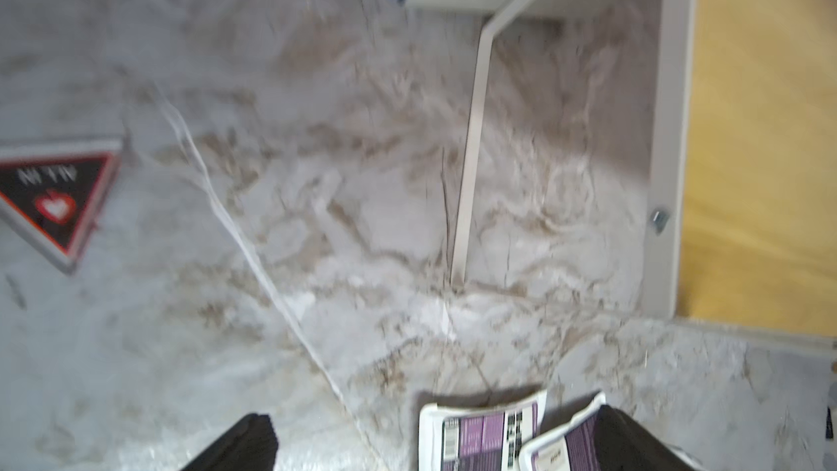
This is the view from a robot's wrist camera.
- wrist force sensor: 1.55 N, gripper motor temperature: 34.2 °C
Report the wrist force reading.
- 1.55 N
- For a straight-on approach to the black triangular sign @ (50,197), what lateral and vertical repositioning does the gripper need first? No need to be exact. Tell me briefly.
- Jog 20 centimeters left and 3 centimeters up.
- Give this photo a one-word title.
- Tabletop
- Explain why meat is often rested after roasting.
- Resting lets the juices settle so that less liquid runs out when the meat is cut.
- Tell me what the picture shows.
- A marble-patterned surface holds a black and red triangular sign with a heart, some purple and white labelled items, and a pale-framed object with a yellowish panel, with dark gripper tips at the bottom edge.
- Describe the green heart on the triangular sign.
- The heart on the triangular sign is red, not green.
